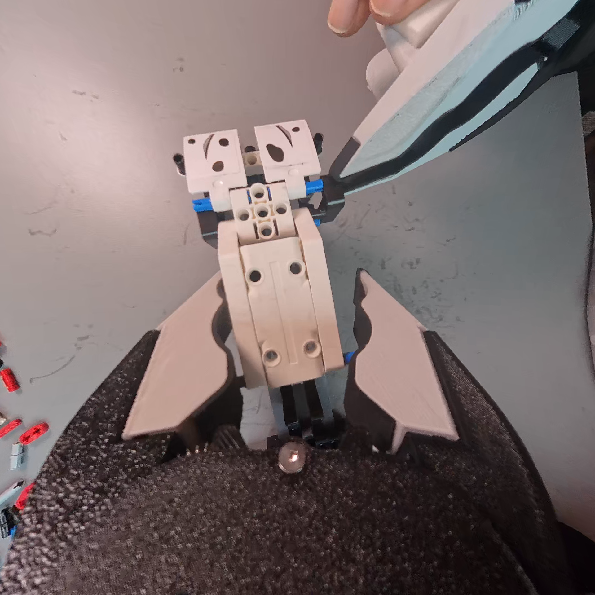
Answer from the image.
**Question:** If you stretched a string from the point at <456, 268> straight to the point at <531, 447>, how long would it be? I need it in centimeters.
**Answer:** approximately 15.0 centimeters

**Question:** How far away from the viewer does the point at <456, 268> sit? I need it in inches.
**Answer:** approximately 7.6 inches

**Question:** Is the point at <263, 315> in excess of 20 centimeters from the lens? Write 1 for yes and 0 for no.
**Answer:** 0

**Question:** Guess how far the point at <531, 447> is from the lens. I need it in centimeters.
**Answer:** approximately 19.4 centimeters

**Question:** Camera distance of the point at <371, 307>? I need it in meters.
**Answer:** approximately 0.104 meters

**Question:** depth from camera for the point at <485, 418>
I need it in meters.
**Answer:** approximately 0.063 meters

